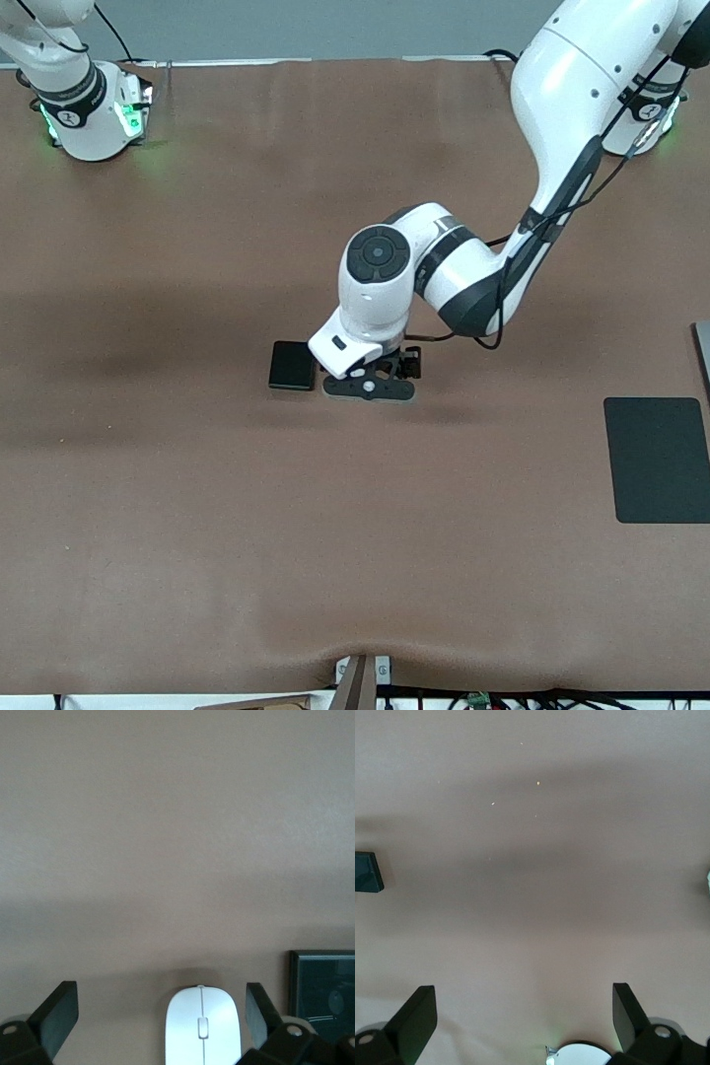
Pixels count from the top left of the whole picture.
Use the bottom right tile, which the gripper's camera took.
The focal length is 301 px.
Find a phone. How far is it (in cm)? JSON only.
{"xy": [361, 870], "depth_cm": 58.3}
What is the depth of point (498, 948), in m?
0.611
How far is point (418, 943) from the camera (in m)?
0.659
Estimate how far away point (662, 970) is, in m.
0.543
